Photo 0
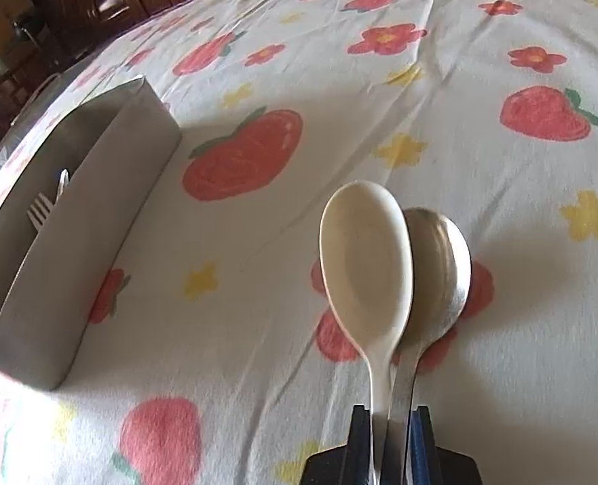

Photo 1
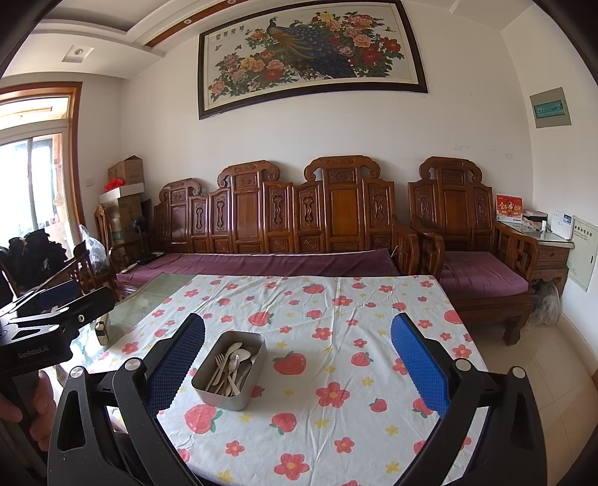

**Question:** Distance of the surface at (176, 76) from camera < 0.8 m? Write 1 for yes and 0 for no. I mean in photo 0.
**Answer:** 1

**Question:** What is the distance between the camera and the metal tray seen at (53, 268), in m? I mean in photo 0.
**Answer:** 0.197

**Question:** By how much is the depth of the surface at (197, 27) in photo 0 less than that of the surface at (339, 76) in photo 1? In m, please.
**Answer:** 0.765

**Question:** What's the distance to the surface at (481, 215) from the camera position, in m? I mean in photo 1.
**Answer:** 1.243

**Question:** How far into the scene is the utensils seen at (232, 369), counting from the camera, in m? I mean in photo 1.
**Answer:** 0.480

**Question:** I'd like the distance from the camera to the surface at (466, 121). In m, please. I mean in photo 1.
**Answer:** 1.147

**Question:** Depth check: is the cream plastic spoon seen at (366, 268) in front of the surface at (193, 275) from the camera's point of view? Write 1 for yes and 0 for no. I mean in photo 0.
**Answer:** 1

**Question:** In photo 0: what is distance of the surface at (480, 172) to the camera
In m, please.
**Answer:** 0.170

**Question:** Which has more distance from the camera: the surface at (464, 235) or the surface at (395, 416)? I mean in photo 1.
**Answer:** surface at (464, 235)

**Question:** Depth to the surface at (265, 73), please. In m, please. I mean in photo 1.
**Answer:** 1.362

